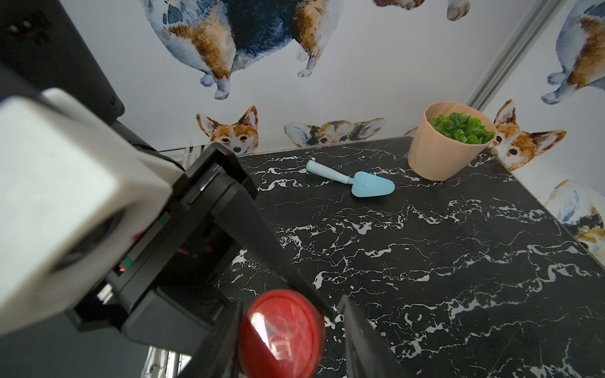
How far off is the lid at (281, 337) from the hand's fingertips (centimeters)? 1.7
